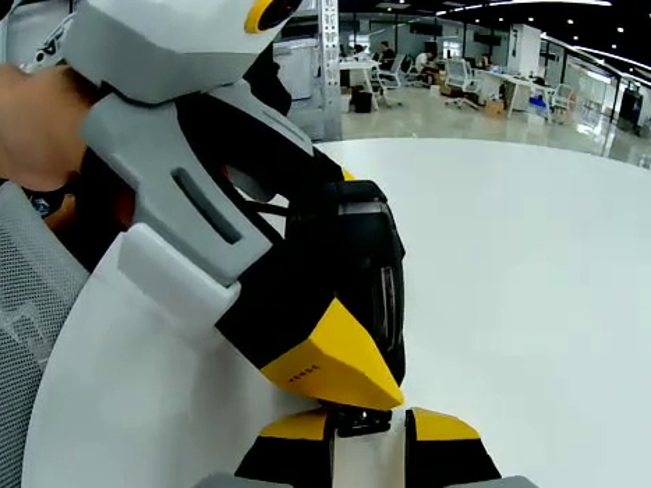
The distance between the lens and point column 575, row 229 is 221 mm.
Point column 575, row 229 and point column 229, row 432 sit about 338 mm from each other.
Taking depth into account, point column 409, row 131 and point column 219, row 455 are 3281 mm apart.
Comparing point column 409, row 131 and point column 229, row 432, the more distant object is point column 409, row 131.
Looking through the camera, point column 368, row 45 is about 4719 mm away.
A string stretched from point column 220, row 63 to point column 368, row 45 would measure 6025 mm.
